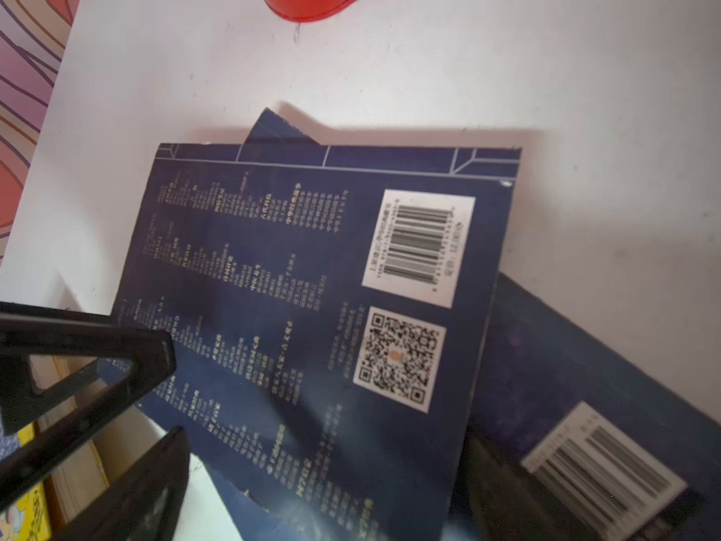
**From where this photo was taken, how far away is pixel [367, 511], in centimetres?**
10.1 centimetres

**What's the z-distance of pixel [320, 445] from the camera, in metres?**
0.110 metres

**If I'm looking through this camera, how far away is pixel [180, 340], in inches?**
5.6 inches

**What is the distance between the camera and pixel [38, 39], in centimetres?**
30.6 centimetres

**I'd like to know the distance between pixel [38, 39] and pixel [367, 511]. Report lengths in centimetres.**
53.3 centimetres

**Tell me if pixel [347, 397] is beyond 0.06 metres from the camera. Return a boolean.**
true

